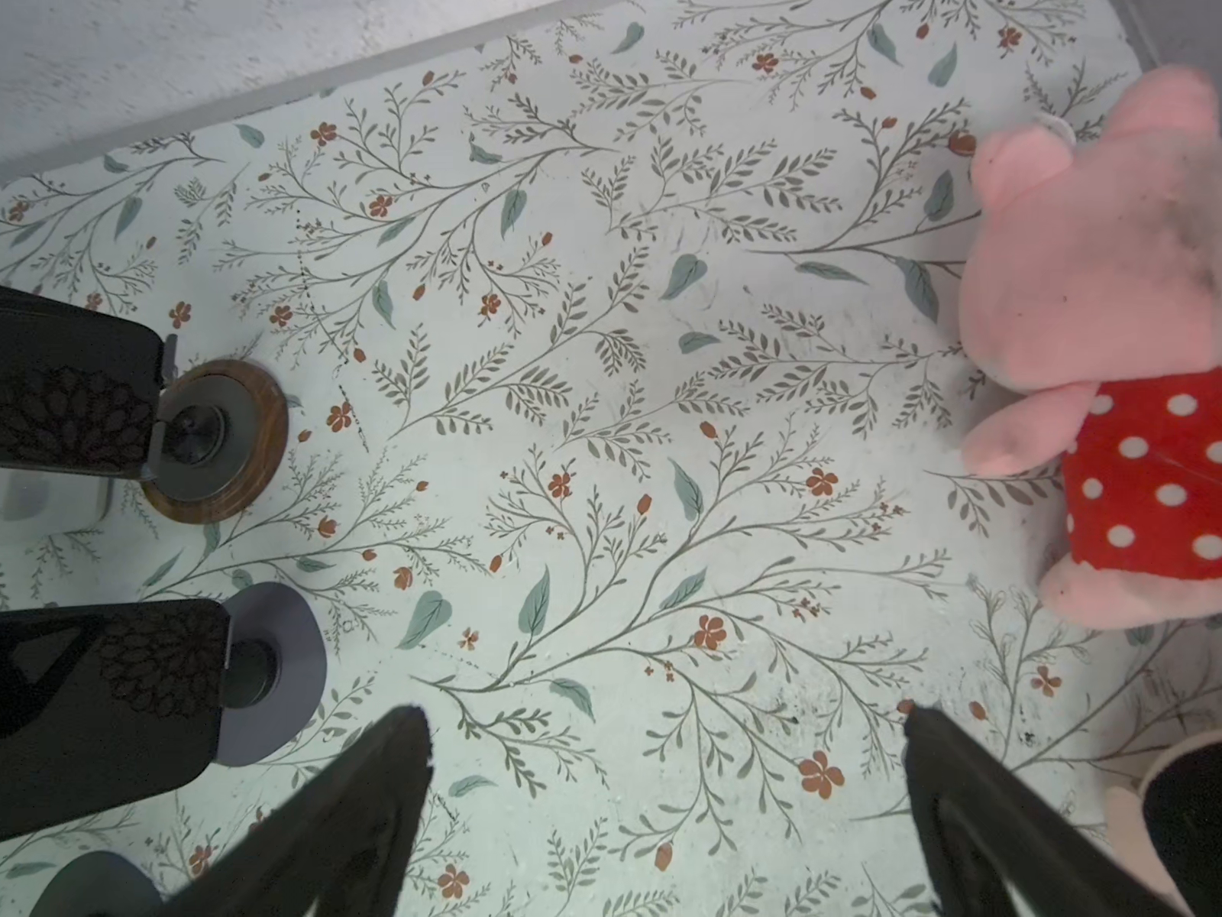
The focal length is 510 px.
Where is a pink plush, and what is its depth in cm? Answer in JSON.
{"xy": [1113, 275], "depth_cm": 18.8}
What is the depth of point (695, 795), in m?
0.24
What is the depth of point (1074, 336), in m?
0.20
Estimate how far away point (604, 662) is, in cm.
25.6
